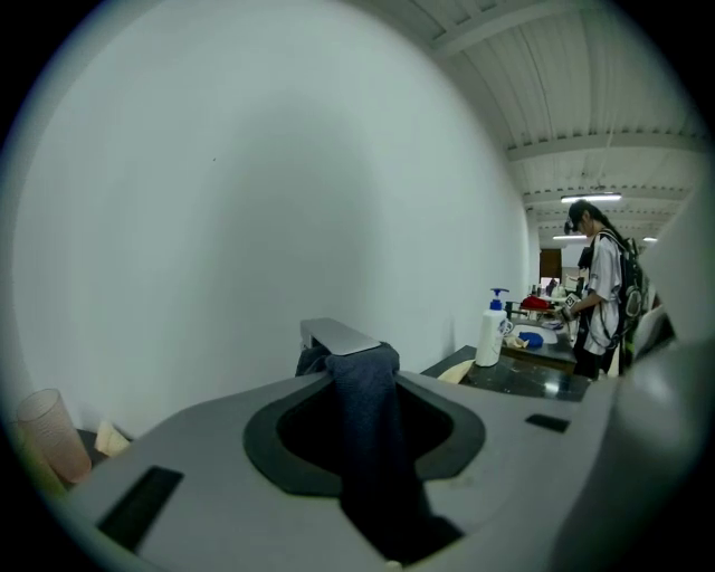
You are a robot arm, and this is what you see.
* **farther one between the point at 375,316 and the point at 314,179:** the point at 375,316
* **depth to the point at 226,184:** 15.9 cm
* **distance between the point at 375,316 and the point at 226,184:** 31.1 cm
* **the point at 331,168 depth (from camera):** 23.8 cm
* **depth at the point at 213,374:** 16.4 cm
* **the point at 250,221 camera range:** 18.3 cm
